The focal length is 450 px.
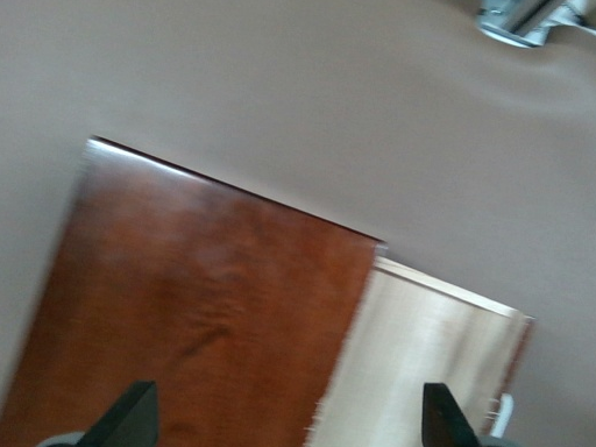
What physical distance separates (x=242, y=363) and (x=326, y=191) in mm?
275

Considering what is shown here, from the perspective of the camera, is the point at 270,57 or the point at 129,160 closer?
the point at 129,160

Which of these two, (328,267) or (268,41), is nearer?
(328,267)

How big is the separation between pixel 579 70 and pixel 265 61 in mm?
408

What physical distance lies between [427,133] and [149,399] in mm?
515

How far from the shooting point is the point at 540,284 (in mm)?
575

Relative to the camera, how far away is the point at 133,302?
1.248 feet

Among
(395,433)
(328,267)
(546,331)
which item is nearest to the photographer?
(328,267)

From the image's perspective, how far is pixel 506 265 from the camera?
0.58 m

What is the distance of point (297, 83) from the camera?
588 millimetres

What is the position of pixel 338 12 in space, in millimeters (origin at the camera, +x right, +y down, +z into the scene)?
(52, -273, 586)

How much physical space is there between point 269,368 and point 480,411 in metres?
0.20

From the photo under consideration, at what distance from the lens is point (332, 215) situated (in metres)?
0.58

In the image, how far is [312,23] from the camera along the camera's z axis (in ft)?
1.93

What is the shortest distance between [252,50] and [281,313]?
37.0cm

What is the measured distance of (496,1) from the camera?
57.4cm

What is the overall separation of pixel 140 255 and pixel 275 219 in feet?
0.38

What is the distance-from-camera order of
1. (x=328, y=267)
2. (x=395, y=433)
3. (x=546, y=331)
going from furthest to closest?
(x=546, y=331) > (x=395, y=433) > (x=328, y=267)

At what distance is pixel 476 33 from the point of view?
579mm

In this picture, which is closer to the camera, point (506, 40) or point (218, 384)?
point (218, 384)

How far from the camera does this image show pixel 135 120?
1.958 ft

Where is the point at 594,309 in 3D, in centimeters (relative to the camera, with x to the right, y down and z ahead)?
(39.2, 11.3, 57.2)

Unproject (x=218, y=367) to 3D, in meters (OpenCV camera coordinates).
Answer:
(-0.067, 0.121, 0.377)
